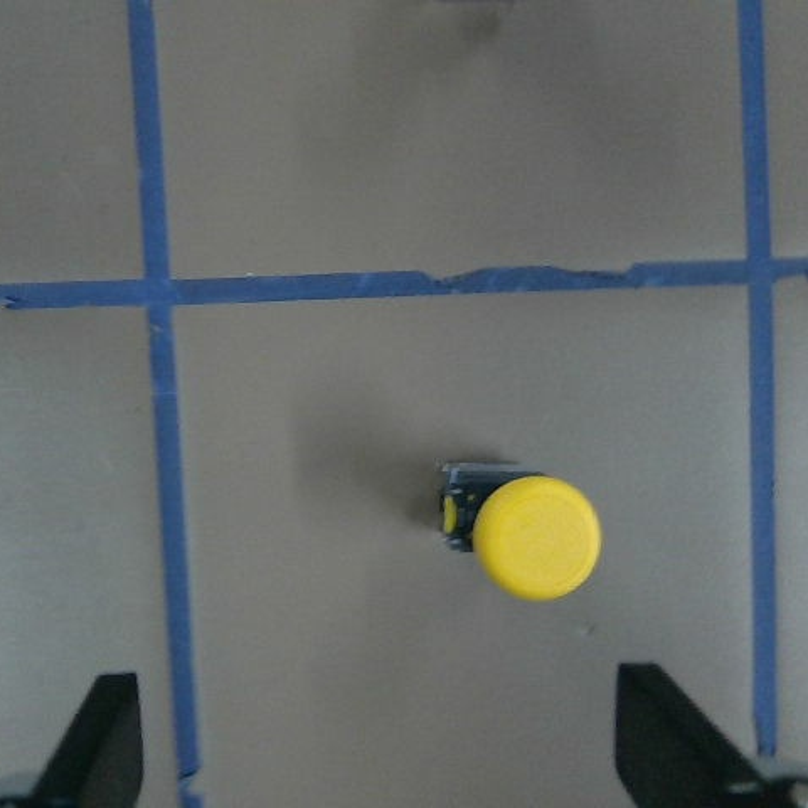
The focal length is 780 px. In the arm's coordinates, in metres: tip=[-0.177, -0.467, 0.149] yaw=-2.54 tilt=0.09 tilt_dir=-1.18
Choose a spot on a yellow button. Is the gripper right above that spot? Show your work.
Yellow button: pixel (537, 526)
Spot straight below the gripper: (339, 549)
Gap right in the image ≈ 0.058 m
Gap up in the image ≈ 0.019 m
Image right, in the arm's axes = (cos(yaw), sin(yaw)) = (cos(-2.54), sin(-2.54)) = (-0.824, -0.566)
Image up, in the arm's axes = (-sin(yaw), cos(yaw)) = (0.566, -0.824)
Move = gap right × image right + gap up × image up = 0.058 × (-0.824, -0.566) + 0.019 × (0.566, -0.824) = (-0.037, -0.048) m
New position = tip + move = (-0.177, -0.467) + (-0.037, -0.048) = (-0.214, -0.515) m
Distance to move = √((-0.037)² + (-0.048)²) = 0.061 m
Lined up (within 0.02 m)? 0.061 ≥ 0.02, so no
